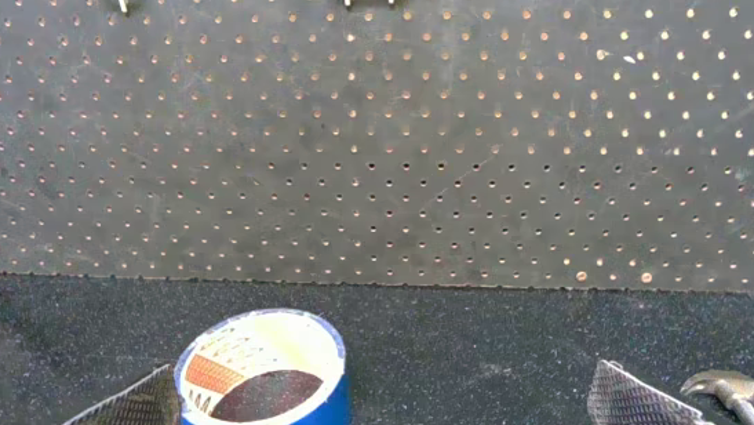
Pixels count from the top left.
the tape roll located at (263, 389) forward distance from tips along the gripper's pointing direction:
132 mm
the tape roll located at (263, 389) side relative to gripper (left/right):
left
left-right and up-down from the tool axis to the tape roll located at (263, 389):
left by 80 mm and down by 154 mm
